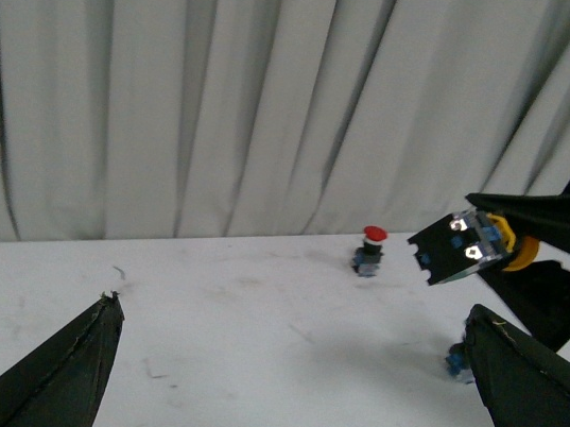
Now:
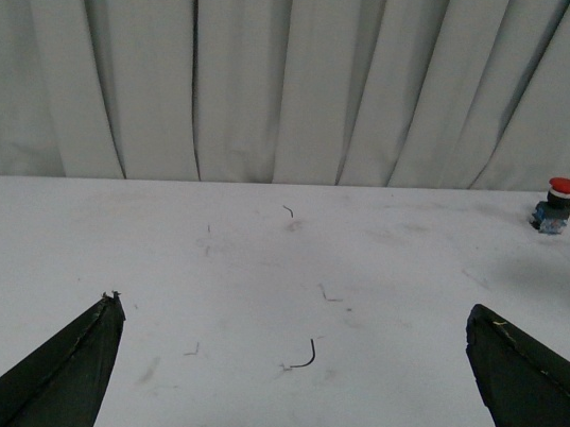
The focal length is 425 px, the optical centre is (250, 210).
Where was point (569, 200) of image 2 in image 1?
[379, 246]
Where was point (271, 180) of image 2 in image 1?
[103, 235]
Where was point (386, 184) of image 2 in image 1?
[225, 234]
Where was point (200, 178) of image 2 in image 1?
[18, 238]
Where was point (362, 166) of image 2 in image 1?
[198, 218]
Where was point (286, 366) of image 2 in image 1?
out of view
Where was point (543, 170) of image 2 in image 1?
[363, 214]
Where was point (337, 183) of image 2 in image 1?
[174, 235]
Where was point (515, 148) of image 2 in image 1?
[337, 197]
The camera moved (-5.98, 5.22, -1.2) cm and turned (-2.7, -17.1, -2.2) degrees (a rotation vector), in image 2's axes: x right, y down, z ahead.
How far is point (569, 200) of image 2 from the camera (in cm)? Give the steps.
Same point in image 1: (379, 246)
Lens distortion: small
Without the rotation = (379, 246) rotated by (2.7, 17.1, 2.2) degrees = (534, 238)
Disparity in y = 238 - 200 = 38 px
Pixels from centre = 238 - 210 = 28 px
Depth = (focal length · move down - pixels from centre · move ahead) / disparity = (425 · 5.22 - 28 · (-1.2)) / 38 = (2218.5 - (-33.6)) / 38 = 2252.1 / 38 = 59.3 cm
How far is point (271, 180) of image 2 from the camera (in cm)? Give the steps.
Same point in image 1: (103, 235)
Lens distortion: small
Without the rotation = (103, 235) rotated by (2.7, 17.1, 2.2) degrees = (235, 211)
Disparity in x = 235 - 271 = -36 px
Pixels from centre = 235 - 250 = -15 px
Depth = (focal length · move right - pixels from centre · move ahead) / disparity = (425 · (-5.98) - (-15) · (-1.2)) / (-36) = (-2541.5 - 18) / (-36) = -2559.5 / (-36) = 71.1 cm
